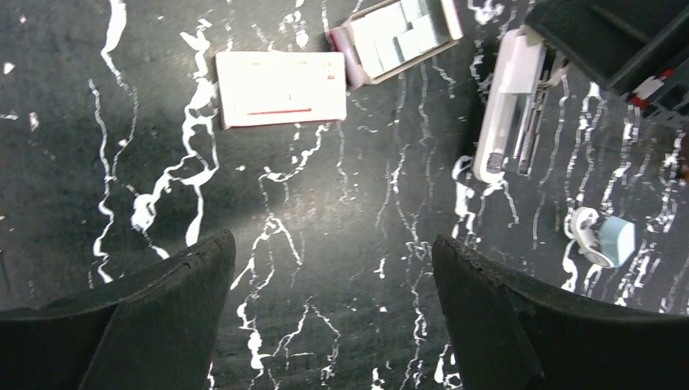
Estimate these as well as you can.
How far apart, point to point, are the surface at column 600, row 62 and the surface at column 383, row 235 (cm)? Just the number. 15.9
Depth reading at the surface at column 591, row 249 (cm)? Just the number. 33.6
Which one's nearer, the surface at column 473, row 217 or the surface at column 344, row 158? surface at column 344, row 158
